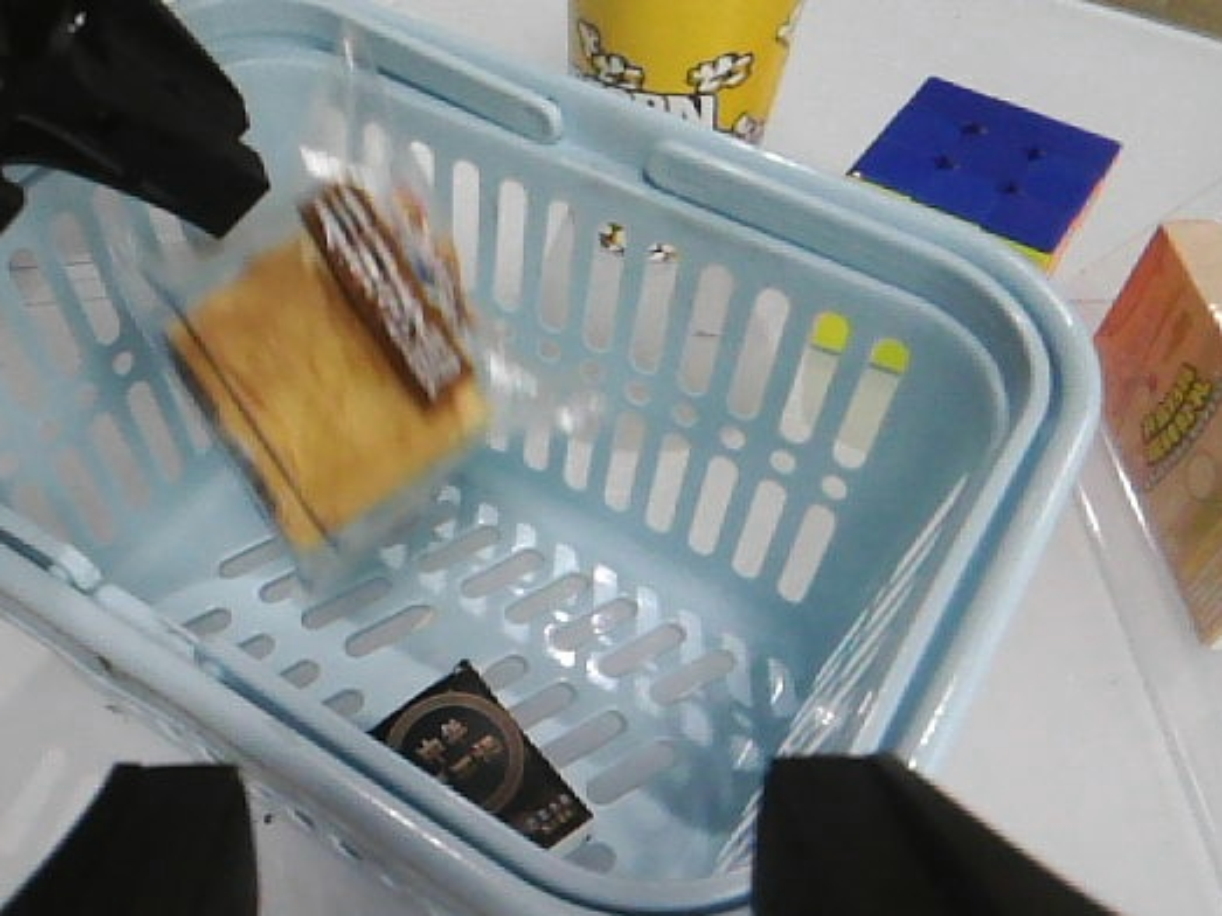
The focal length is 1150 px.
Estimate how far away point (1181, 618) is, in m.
0.461
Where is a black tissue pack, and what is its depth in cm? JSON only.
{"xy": [482, 748], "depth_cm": 39.3}
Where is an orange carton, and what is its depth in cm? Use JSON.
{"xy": [1176, 421], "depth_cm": 46.2}
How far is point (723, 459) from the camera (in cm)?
41.1
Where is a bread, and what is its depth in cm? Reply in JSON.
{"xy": [335, 386], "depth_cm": 36.7}
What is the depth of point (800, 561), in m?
0.424
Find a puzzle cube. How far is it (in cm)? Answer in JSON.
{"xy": [977, 153], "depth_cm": 49.1}
